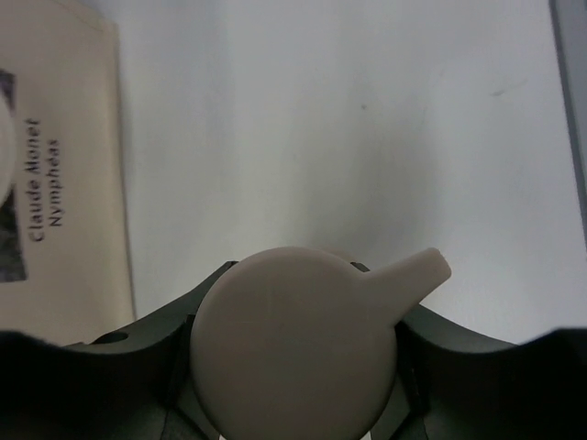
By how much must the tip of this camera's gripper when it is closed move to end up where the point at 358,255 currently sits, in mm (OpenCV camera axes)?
(54, 8, 161)

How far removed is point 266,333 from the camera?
0.08 meters

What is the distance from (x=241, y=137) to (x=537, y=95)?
254mm

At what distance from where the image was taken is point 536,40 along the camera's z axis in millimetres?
293

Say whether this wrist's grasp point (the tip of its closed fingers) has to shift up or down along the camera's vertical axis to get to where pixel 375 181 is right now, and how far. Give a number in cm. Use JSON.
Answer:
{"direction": "up", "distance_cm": 5.7}

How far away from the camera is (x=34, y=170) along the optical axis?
0.956ft

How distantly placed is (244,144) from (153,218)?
0.12 m

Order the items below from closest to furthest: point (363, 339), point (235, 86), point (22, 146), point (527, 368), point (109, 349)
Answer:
point (527, 368) < point (109, 349) < point (363, 339) < point (22, 146) < point (235, 86)

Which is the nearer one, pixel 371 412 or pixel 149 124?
pixel 371 412

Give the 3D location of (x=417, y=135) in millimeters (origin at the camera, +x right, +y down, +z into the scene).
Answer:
(103, -76, 307)

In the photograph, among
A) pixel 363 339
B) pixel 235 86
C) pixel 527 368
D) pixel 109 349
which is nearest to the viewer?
pixel 527 368

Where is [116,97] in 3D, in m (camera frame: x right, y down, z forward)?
(-0.184, -0.129, 0.364)

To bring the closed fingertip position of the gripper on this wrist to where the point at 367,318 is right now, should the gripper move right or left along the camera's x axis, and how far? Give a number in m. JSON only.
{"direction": "right", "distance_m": 0.018}

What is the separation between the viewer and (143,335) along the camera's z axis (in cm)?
7.6

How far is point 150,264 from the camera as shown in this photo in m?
0.35

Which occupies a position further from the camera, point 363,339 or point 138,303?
point 138,303

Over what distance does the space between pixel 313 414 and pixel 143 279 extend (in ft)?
1.02

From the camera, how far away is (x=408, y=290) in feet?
0.30

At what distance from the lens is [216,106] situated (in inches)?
13.60

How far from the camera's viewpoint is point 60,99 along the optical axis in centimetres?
30.8

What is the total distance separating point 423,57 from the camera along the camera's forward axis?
31.0 cm

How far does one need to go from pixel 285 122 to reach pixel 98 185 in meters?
0.19

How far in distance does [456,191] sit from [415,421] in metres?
0.26

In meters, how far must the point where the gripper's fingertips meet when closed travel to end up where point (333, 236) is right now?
0.17

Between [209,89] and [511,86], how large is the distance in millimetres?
269

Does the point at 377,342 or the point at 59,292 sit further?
the point at 59,292

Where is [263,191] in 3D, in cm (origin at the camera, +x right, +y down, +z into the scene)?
(-3.1, -3.0, 33.1)
